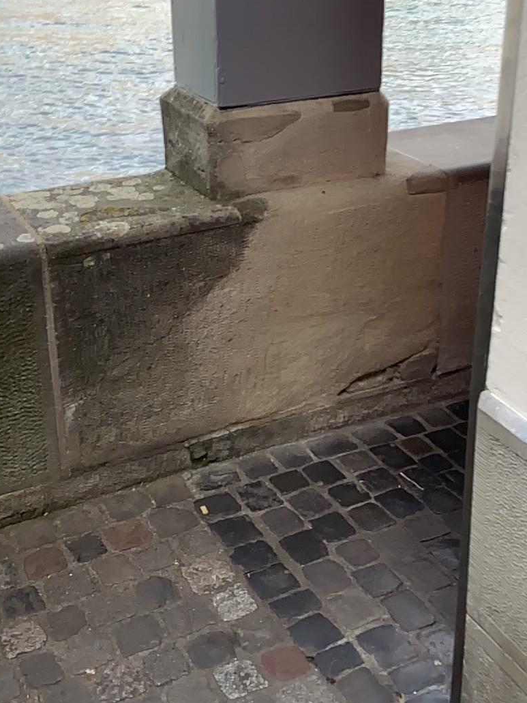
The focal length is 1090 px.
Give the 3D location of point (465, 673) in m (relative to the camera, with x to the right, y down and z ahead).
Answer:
(0.34, 0.54, 1.88)

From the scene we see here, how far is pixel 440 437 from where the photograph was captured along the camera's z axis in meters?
2.95

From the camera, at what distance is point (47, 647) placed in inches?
88.7

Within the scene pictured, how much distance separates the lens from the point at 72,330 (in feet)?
8.27

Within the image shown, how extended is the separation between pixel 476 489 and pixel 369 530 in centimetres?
88

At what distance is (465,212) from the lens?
9.48ft

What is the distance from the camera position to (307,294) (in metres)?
2.80

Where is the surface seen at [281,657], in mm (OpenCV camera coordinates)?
(38, 597, 2204)

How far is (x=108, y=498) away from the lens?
106 inches

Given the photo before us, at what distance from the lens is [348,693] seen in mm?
2107

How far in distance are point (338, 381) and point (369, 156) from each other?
0.61 meters

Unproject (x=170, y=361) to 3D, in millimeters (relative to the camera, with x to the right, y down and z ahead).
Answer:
(-229, 22, 2682)

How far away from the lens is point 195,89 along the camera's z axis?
266 cm

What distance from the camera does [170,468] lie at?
2.80 meters
